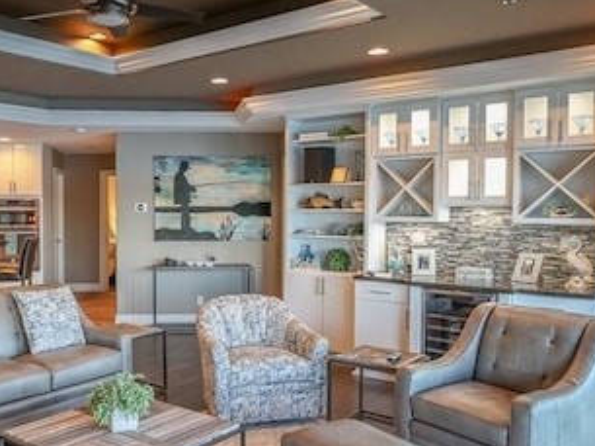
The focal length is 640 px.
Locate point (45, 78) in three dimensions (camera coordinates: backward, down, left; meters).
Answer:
(-5.69, -1.36, 2.37)

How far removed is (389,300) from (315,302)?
3.23ft

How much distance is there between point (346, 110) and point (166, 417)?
3845mm

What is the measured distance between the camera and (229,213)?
8038 millimetres

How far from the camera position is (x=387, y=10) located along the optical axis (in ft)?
13.2

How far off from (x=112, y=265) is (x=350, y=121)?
5.85 m

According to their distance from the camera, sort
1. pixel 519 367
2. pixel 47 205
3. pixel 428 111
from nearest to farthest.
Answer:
pixel 519 367, pixel 428 111, pixel 47 205

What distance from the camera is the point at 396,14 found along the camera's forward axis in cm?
413

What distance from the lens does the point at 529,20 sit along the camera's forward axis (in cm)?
442

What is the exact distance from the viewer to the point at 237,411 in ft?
14.0

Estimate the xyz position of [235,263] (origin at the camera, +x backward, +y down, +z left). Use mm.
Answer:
(-7979, 515, 810)

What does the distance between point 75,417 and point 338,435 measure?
4.42 ft

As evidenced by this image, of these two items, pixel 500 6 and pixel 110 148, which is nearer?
pixel 500 6

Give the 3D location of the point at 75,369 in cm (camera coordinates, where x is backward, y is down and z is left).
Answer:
(-408, 98, 149)

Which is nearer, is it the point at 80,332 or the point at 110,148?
the point at 80,332

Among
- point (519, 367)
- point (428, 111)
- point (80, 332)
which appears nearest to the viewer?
point (519, 367)

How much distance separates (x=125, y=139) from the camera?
25.6 ft

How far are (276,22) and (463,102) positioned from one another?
194 centimetres

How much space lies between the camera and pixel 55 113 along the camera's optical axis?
6811 mm

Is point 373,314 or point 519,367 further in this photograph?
point 373,314

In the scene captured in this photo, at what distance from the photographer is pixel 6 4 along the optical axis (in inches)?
169

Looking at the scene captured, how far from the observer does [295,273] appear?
21.6 ft

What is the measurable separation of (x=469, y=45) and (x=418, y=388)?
269cm
